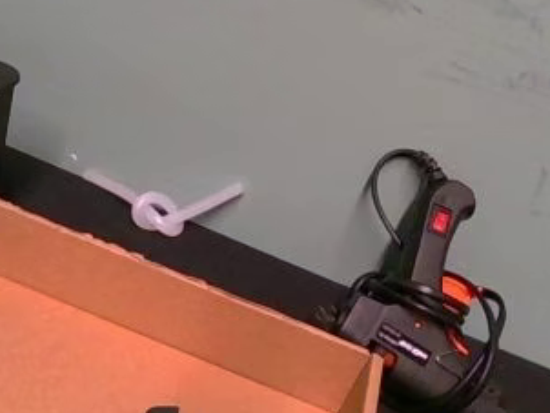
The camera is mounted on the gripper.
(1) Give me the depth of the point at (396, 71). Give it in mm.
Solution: Roughly 365 mm
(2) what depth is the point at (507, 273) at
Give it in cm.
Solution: Roughly 39.5 cm
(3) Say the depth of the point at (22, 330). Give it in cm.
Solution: Roughly 32.0 cm
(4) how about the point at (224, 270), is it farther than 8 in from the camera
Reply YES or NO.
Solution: YES
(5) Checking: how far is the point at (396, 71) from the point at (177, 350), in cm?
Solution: Roughly 17.6 cm
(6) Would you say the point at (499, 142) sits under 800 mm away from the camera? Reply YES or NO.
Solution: YES
